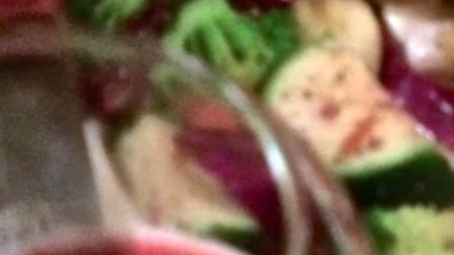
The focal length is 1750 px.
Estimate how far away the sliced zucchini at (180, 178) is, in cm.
31.3
